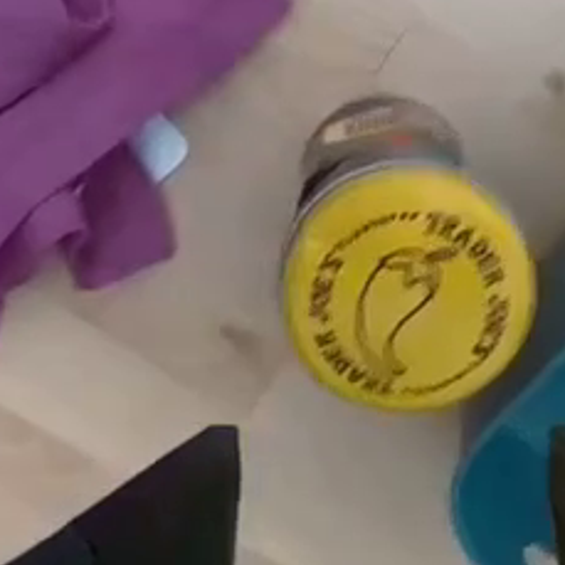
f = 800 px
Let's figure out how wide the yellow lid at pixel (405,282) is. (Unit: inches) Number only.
1.9

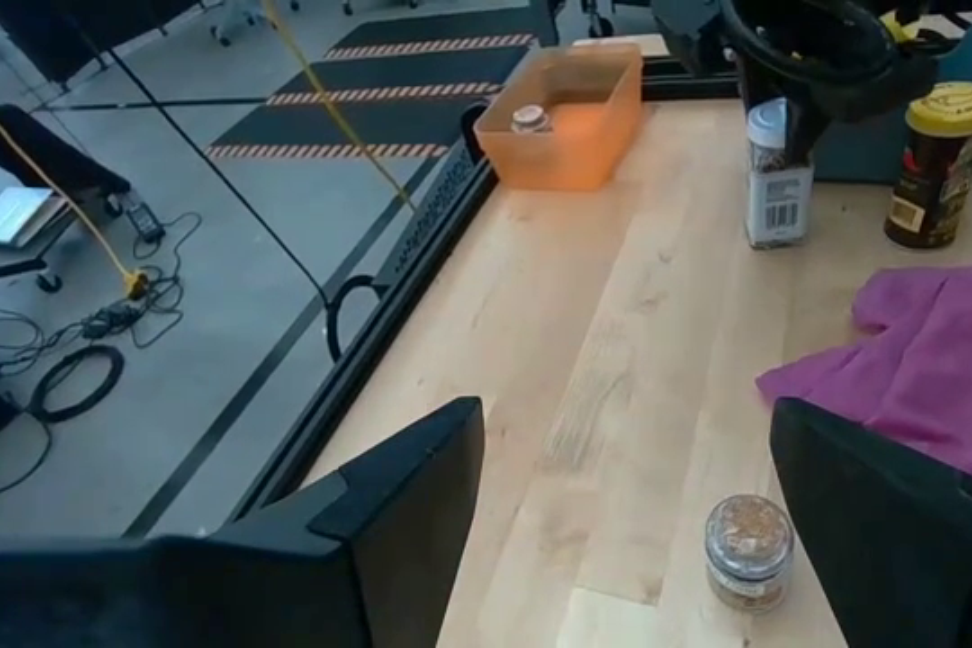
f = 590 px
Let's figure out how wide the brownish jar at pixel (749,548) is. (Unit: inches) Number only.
1.5

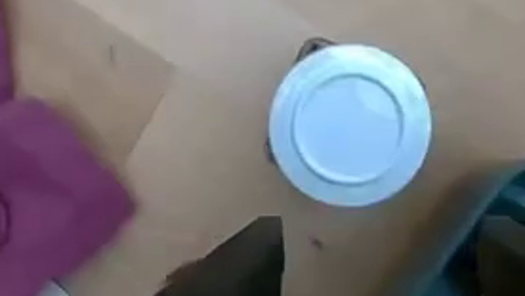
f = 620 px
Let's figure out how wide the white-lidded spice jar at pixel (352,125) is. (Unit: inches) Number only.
1.8

